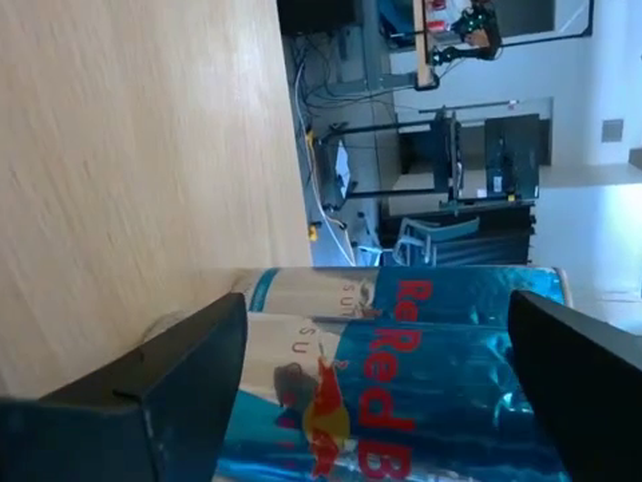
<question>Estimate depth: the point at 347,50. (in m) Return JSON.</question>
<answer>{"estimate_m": 3.1}</answer>
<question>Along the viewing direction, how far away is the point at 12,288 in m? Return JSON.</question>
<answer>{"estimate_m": 0.1}</answer>
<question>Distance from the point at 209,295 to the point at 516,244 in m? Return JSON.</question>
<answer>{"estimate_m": 4.2}</answer>
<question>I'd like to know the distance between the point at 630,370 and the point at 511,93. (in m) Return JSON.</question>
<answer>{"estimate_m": 4.4}</answer>
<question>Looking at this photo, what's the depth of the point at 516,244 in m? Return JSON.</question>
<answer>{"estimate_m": 4.0}</answer>
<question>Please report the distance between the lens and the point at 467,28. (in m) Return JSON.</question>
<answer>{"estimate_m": 3.0}</answer>
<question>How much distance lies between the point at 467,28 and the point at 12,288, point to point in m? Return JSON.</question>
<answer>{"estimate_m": 3.5}</answer>
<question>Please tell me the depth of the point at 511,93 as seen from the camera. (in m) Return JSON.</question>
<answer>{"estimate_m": 3.9}</answer>
